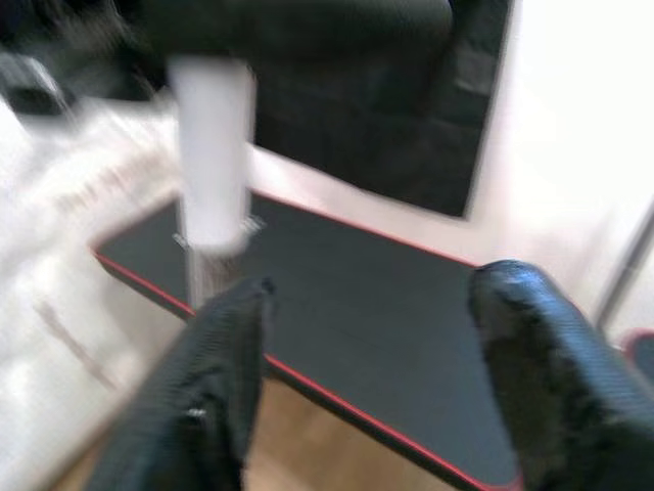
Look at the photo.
Question: what depth is point (102, 293) at
Answer: I'd say 89.4 cm.

Question: How far is point (131, 364) to point (39, 306)?
Answer: About 27.4 cm, straight-line.

Question: Can you tell if point (240, 463) is more than 4 cm away from the camera? Write 1 for yes and 0 for no.
Answer: 1

Question: Need depth of point (39, 306) from the camera.
Answer: Close to 81.7 cm.

Question: Which lies at the greater depth: point (46, 271) or point (131, 364)?
Answer: That would be point (131, 364).

Question: how far away is point (45, 383) from the camera in this shot
Answer: Around 87.4 cm.

Question: At what distance from the camera does point (55, 221) appear?
Answer: 79.0 cm from the camera.

Question: I'd like to know the distance between point (102, 293) and point (45, 383).
Answer: Estimated: 21.7 cm.

